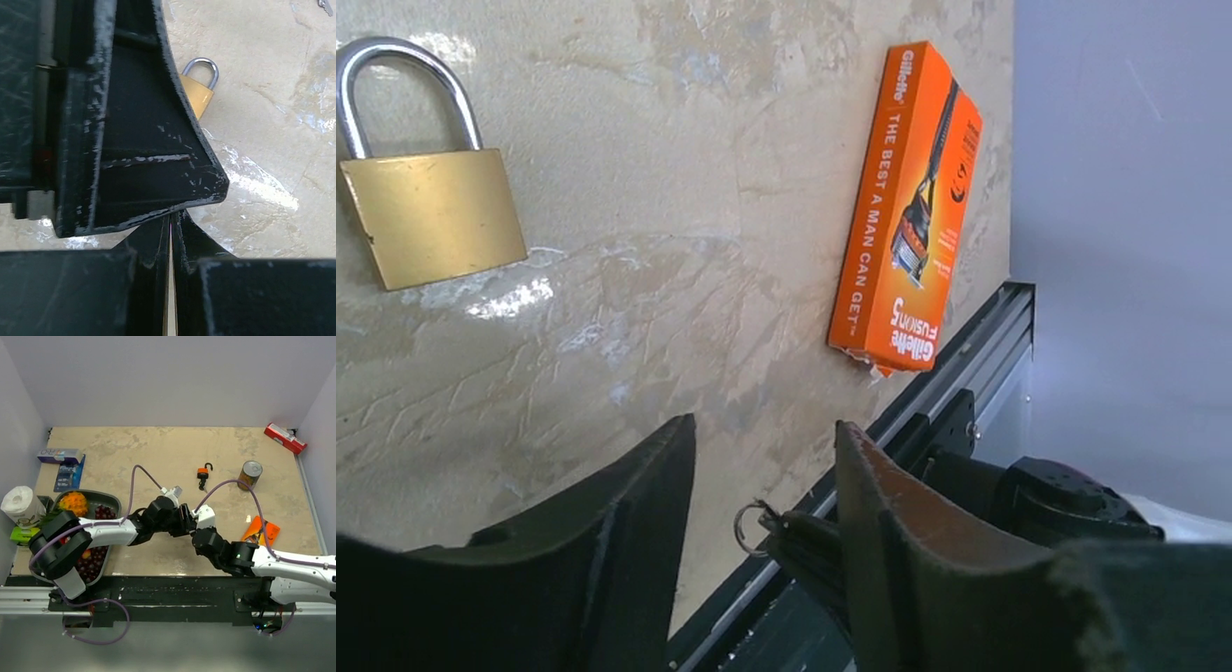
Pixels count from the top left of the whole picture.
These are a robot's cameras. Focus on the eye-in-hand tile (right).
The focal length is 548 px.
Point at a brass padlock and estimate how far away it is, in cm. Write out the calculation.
Location: (432, 217)
Endpoints: (381, 37), (456, 276)
Apparent size = √((456 - 381)² + (276 - 37)²) = 250 px
Real size ≈ 5.9 cm
Distance from the camera = focal length · real size / apparent size = 548 · 5.9 / 250 = 12.9 cm
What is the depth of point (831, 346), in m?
0.313
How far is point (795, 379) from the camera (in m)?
0.291
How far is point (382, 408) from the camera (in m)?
0.144
